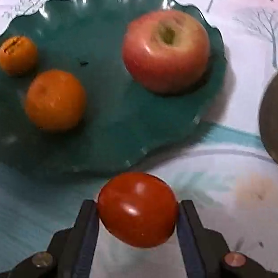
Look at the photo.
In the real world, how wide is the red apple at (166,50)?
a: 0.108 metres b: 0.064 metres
b
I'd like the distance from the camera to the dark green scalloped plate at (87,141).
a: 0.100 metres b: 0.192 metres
b
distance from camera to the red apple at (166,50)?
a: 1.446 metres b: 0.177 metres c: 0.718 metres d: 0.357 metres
b
